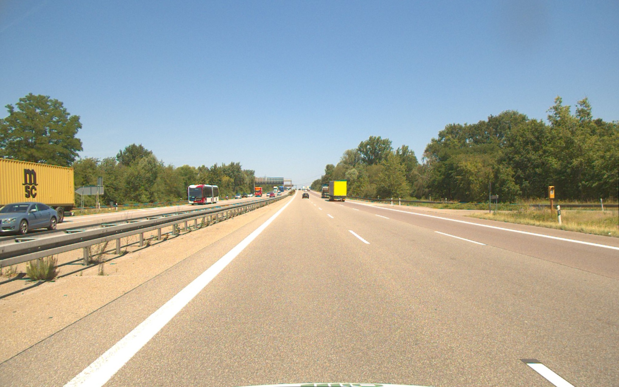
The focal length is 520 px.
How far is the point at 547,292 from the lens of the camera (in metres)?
8.43

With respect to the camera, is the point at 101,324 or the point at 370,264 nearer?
the point at 101,324

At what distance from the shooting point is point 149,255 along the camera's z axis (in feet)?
42.6

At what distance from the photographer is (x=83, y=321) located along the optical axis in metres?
6.31

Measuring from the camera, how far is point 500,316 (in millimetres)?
6699

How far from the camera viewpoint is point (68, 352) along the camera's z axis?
503 centimetres

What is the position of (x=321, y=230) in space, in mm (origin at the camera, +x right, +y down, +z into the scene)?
(300, 1619, 22110)

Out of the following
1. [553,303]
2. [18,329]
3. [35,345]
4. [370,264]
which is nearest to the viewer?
[35,345]

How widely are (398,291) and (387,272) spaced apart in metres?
2.04

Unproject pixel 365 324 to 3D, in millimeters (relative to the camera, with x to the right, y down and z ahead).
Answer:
(609, 1524, 6204)

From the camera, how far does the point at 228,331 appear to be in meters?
5.87

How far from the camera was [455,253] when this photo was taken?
13.9m

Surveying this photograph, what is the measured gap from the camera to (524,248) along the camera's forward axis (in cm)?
1537

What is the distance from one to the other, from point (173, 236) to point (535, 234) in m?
14.0

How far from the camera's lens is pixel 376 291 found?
8.31 metres

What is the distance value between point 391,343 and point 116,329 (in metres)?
3.08

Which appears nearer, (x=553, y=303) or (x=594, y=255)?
(x=553, y=303)

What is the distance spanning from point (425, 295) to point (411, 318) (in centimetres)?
154

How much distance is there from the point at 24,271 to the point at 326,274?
5820 mm

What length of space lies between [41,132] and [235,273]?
80.5 metres

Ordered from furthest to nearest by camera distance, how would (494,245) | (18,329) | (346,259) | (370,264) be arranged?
(494,245) → (346,259) → (370,264) → (18,329)

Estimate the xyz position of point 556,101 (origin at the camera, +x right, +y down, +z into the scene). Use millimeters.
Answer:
(32568, -11394, 69963)
